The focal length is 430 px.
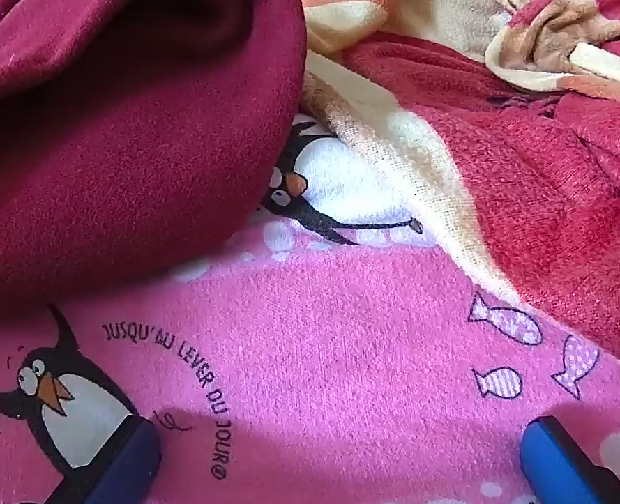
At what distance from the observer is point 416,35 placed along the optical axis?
228 millimetres

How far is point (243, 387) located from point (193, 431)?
0.68 inches

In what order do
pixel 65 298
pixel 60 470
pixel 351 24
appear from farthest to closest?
1. pixel 351 24
2. pixel 65 298
3. pixel 60 470

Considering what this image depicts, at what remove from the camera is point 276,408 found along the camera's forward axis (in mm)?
102

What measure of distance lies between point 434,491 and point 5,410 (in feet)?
0.367

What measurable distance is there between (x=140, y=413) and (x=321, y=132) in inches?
3.85

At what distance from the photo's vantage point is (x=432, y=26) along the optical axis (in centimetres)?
23.1

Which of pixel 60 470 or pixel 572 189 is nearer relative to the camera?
pixel 60 470

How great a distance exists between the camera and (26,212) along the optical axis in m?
0.097

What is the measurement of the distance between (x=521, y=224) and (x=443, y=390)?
0.166 feet

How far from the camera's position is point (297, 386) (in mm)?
105

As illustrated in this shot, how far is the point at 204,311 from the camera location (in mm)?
115

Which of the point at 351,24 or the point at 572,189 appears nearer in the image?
the point at 572,189

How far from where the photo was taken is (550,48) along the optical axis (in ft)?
0.665

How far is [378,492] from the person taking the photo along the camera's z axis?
0.288 ft

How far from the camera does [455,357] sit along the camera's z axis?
10.8 cm

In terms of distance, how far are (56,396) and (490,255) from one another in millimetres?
121

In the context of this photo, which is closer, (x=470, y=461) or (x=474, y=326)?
(x=470, y=461)

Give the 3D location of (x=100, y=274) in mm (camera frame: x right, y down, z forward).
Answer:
(-58, 5, 108)

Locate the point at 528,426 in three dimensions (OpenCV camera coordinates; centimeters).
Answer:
(5.4, 4.2, 9.0)

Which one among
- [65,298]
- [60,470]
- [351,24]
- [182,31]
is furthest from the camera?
[351,24]

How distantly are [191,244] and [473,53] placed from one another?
21.4 centimetres

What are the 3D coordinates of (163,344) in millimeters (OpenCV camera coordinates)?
(-40, 24, 109)
